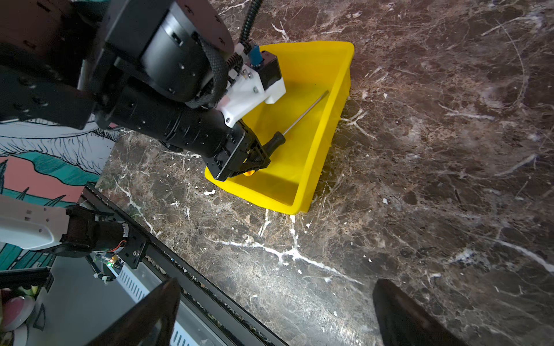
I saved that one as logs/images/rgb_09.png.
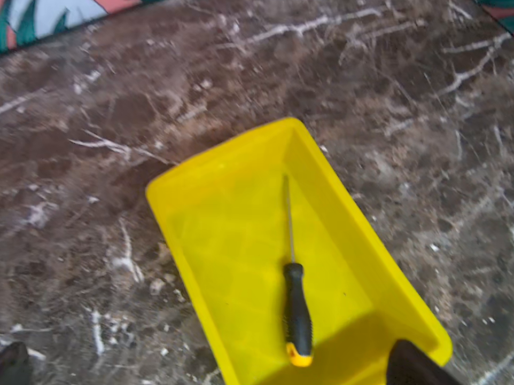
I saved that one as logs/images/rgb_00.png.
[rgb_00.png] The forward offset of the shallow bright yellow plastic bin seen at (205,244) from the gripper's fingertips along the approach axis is 25.1 cm.
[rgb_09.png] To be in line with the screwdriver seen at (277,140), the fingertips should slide 0.8 cm right.
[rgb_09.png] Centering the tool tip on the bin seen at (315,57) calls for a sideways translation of 6.8 cm right.
